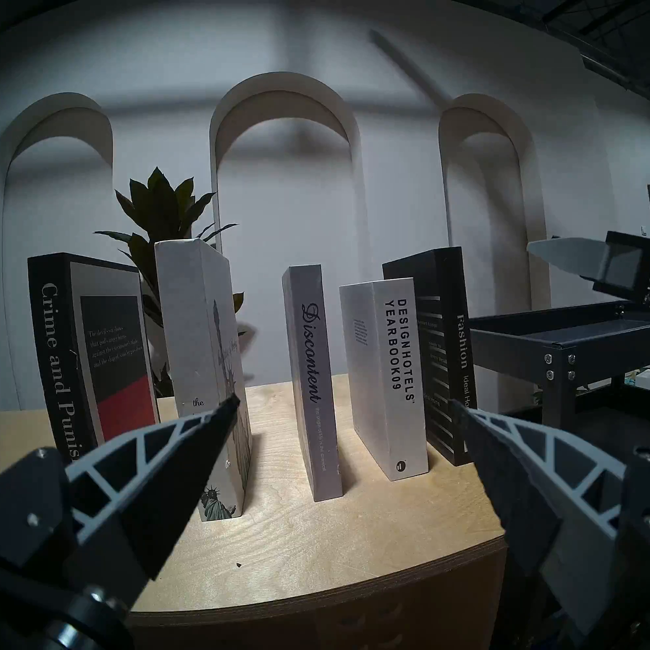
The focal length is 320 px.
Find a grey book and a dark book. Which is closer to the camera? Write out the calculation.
Grey book: at (300, 280), depth ≈ 29.5 cm
Dark book: at (434, 269), depth ≈ 36.4 cm
Compare the depths: 29.5 < 36.4
Closer: grey book
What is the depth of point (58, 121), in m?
1.404
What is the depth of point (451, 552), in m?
0.232
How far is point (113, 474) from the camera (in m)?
0.066
